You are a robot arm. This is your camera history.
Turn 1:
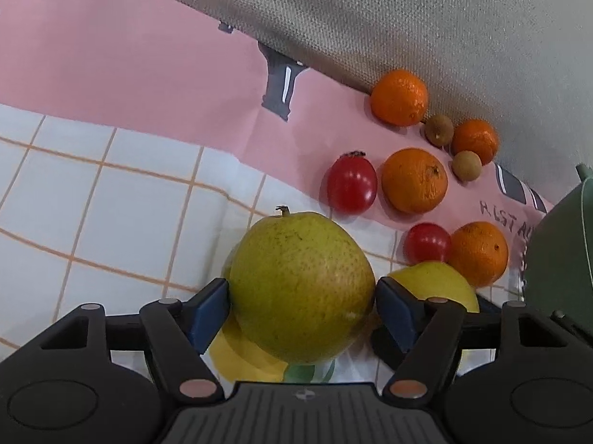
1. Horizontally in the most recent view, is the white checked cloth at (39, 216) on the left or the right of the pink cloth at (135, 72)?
left
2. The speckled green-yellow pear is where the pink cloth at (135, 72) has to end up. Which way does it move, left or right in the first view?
right
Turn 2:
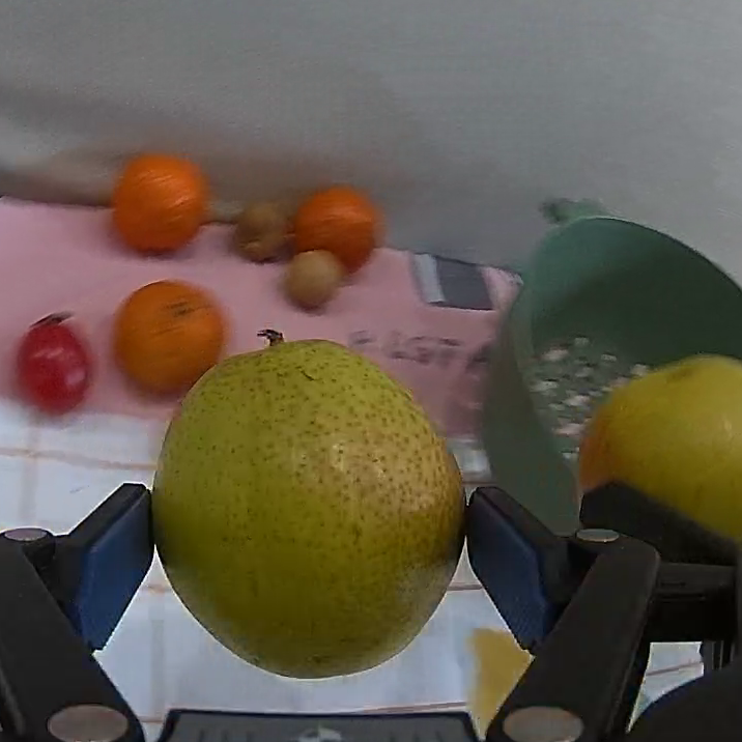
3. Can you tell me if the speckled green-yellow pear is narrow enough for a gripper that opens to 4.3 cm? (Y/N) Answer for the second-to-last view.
N
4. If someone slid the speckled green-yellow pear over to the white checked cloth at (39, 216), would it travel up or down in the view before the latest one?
up
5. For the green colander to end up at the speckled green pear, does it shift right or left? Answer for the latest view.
left
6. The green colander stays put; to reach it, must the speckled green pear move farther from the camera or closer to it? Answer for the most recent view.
farther
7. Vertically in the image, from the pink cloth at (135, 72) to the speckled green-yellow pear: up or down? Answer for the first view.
down
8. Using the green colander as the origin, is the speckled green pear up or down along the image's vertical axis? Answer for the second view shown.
down
